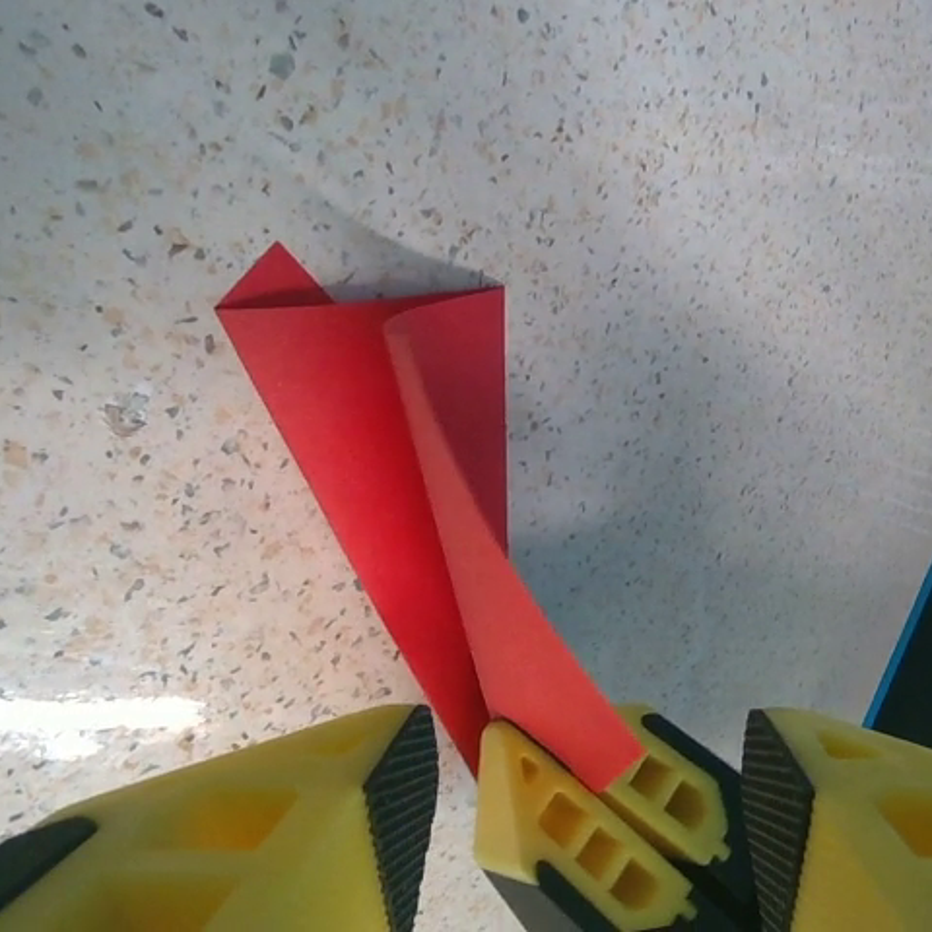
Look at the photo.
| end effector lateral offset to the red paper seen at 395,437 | 48 mm to the left |
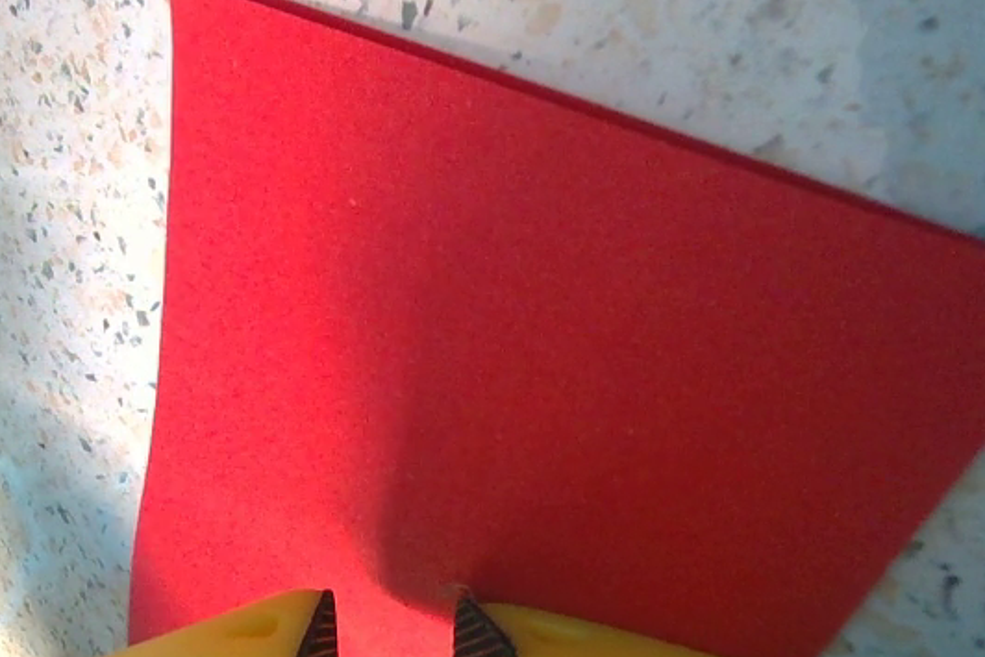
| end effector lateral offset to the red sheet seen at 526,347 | 12 mm to the right |
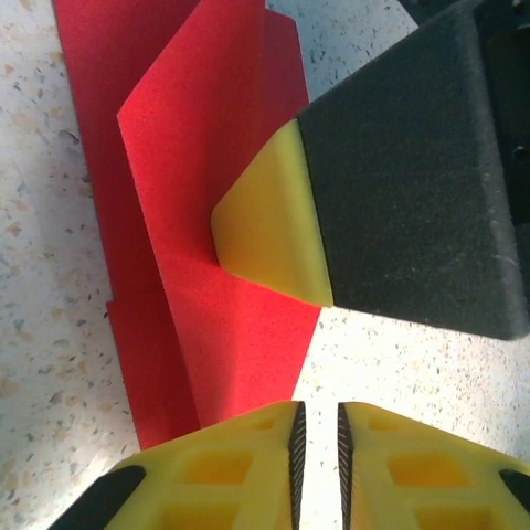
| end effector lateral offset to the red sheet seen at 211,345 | 33 mm to the left |
